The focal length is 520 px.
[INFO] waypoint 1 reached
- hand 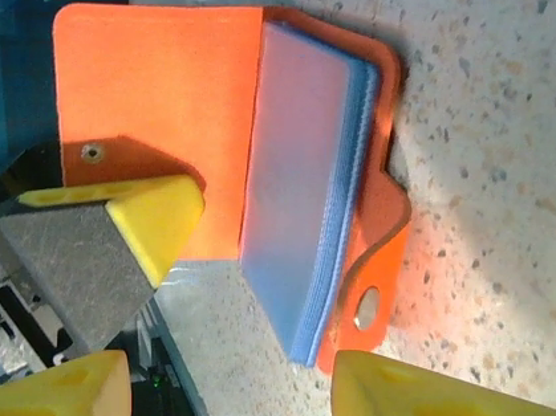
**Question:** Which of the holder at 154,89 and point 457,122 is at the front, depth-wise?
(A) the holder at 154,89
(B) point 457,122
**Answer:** (B)

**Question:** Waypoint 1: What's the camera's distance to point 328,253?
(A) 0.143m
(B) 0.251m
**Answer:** (A)

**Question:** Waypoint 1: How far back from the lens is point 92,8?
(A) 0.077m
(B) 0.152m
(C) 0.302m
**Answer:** (B)

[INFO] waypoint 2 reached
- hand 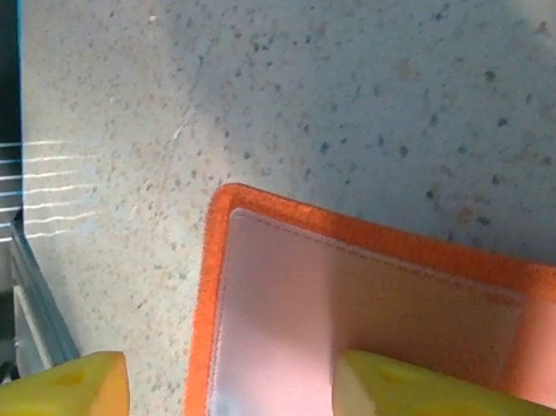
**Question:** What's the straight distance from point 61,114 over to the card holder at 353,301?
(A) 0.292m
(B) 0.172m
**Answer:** (A)

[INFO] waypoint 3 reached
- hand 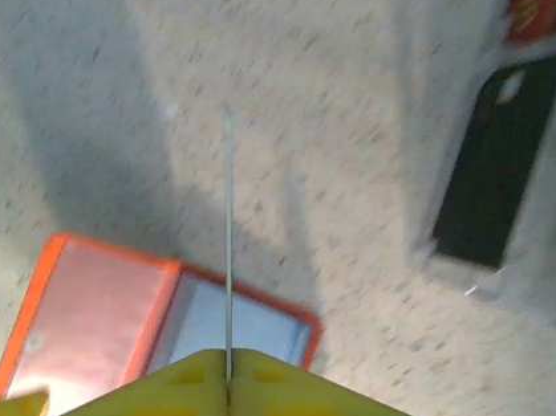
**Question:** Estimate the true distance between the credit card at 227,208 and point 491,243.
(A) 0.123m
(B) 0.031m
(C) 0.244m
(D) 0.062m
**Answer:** (A)

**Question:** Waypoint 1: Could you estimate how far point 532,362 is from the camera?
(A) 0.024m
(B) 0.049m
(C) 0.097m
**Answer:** (C)

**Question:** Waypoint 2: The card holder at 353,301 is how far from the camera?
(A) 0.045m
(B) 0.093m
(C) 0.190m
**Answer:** (B)

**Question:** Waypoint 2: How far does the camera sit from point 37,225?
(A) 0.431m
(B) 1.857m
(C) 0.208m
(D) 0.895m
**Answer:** (A)

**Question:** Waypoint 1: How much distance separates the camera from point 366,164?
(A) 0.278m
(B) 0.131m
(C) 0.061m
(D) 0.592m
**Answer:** (B)

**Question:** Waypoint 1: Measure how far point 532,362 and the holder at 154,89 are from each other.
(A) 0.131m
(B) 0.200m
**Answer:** (A)

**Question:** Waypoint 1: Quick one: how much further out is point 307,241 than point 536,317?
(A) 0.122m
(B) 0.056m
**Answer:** (B)

